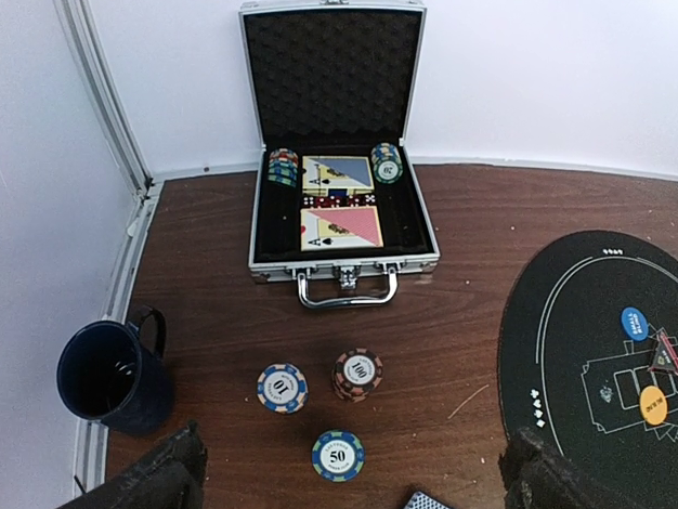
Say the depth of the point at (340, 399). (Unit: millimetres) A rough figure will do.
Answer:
Approx. 323mm
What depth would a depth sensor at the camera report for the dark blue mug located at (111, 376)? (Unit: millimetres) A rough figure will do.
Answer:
Approx. 306mm
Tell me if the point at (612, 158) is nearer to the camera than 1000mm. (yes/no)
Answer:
Yes
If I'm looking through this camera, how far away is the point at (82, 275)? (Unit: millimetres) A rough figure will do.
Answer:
Approx. 389mm
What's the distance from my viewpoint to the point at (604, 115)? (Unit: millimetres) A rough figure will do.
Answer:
Approx. 472mm
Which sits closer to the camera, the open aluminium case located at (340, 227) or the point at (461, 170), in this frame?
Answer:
The open aluminium case located at (340, 227)
